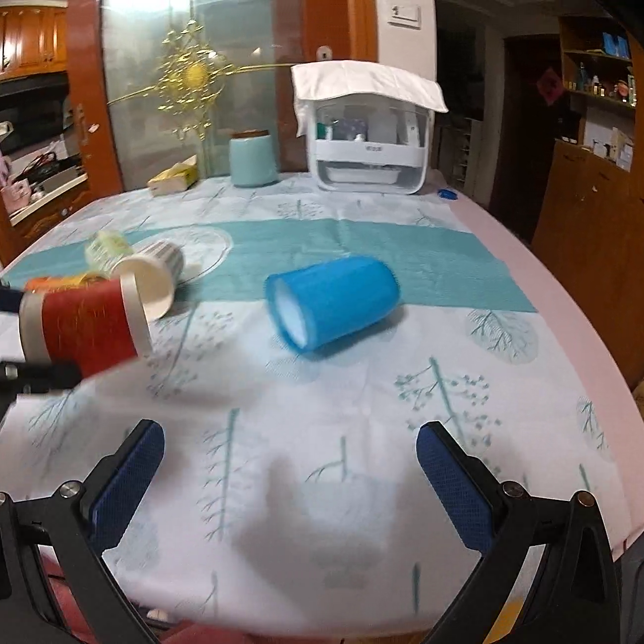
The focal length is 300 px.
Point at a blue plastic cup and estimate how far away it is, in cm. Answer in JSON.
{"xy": [330, 302], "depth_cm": 22.6}
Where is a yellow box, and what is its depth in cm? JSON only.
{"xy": [176, 179], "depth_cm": 65.6}
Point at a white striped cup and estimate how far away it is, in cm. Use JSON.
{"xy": [151, 278], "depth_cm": 28.1}
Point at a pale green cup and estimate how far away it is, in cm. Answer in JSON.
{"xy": [107, 245], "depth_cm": 32.2}
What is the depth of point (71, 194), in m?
1.384
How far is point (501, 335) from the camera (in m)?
0.262
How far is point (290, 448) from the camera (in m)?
0.195
